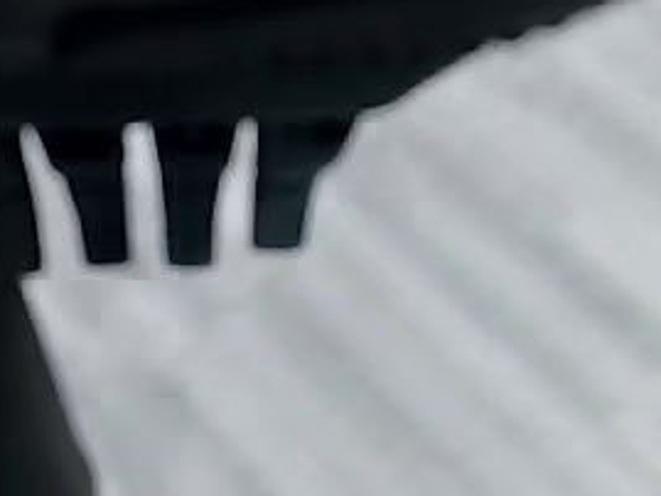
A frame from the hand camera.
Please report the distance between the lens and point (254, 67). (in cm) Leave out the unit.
6.3
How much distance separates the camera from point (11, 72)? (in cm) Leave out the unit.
5.7
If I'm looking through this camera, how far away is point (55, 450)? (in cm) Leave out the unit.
7.4
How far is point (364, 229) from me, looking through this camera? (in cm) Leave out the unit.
64.4
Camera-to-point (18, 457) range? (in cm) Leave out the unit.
6.8
